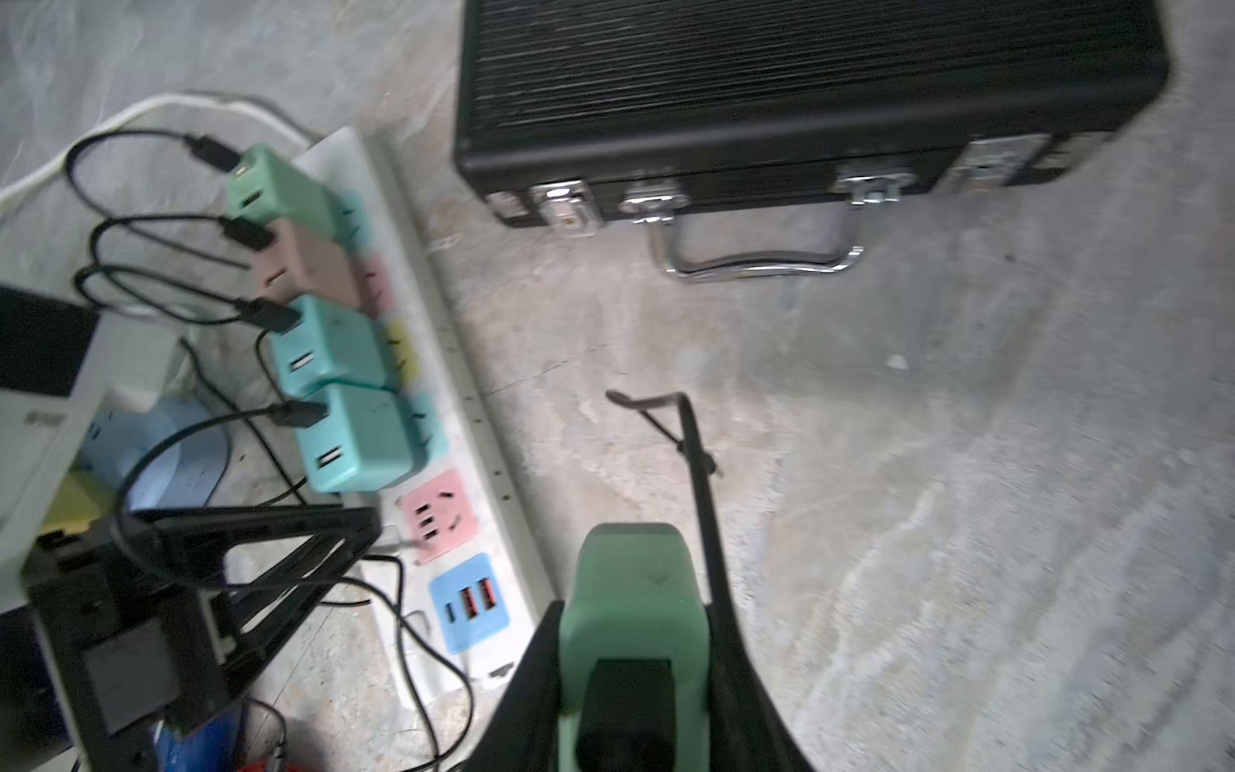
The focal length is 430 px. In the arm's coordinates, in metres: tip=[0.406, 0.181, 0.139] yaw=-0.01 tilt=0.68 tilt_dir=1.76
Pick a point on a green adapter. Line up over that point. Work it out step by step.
Green adapter: pixel (631, 575)
Going straight down, the gripper lands at: (631, 628)
Gap right in the image ≈ 0.003 m
Gap up in the image ≈ 0.013 m
Image right, in the arm's axes = (cos(yaw), sin(yaw)) = (cos(-0.01), sin(-0.01)) = (1.000, -0.010)
Image up, in the arm's axes = (-sin(yaw), cos(yaw)) = (0.010, 1.000)
Move = gap right · image right + gap up · image up = 0.003 · (1.000, -0.010) + 0.013 · (0.010, 1.000) = (0.003, 0.013) m
Target = tip + move = (0.406, 0.181) + (0.003, 0.013) = (0.409, 0.194) m
Distance to move = √(0.003² + 0.013²) = 0.013 m
Lined up before the move (within 0.02 m)? 0.013 < 0.02, so yes
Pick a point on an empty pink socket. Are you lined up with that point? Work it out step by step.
Empty pink socket: pixel (437, 512)
Going straight down, the gripper lands at: (631, 628)
Gap right in the image ≈ -0.113 m
Gap up in the image ≈ 0.013 m
Image right, in the arm's axes = (cos(yaw), sin(yaw)) = (cos(-0.01), sin(-0.01)) = (1.000, -0.010)
Image up, in the arm's axes = (-sin(yaw), cos(yaw)) = (0.010, 1.000)
Move = gap right · image right + gap up · image up = -0.113 · (1.000, -0.010) + 0.013 · (0.010, 1.000) = (-0.113, 0.014) m
Target = tip + move = (0.406, 0.181) + (-0.113, 0.014) = (0.293, 0.195) m
Distance to move = √((-0.113)² + 0.014²) = 0.114 m
Lined up (within 0.02 m)? 0.114 ≥ 0.02, so no
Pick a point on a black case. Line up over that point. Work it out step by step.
Black case: pixel (802, 87)
Going straight down, the gripper lands at: (631, 628)
Gap right in the image ≈ 0.063 m
Gap up in the image ≈ 0.184 m
Image right, in the arm's axes = (cos(yaw), sin(yaw)) = (cos(-0.01), sin(-0.01)) = (1.000, -0.010)
Image up, in the arm's axes = (-sin(yaw), cos(yaw)) = (0.010, 1.000)
Move = gap right · image right + gap up · image up = 0.063 · (1.000, -0.010) + 0.184 · (0.010, 1.000) = (0.065, 0.183) m
Target = tip + move = (0.406, 0.181) + (0.065, 0.183) = (0.471, 0.364) m
Distance to move = √(0.065² + 0.183²) = 0.194 m
Lined up before the move (within 0.02 m)? 0.194 ≥ 0.02, so no
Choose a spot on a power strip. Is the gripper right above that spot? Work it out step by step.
Power strip: pixel (437, 321)
Going straight down, the gripper lands at: (631, 628)
Gap right in the image ≈ -0.127 m
Gap up in the image ≈ 0.109 m
Image right, in the arm's axes = (cos(yaw), sin(yaw)) = (cos(-0.01), sin(-0.01)) = (1.000, -0.010)
Image up, in the arm's axes = (-sin(yaw), cos(yaw)) = (0.010, 1.000)
Move = gap right · image right + gap up · image up = -0.127 · (1.000, -0.010) + 0.109 · (0.010, 1.000) = (-0.126, 0.110) m
Target = tip + move = (0.406, 0.181) + (-0.126, 0.110) = (0.280, 0.291) m
Distance to move = √((-0.126)² + 0.110²) = 0.167 m
Lined up (within 0.02 m)? 0.167 ≥ 0.02, so no
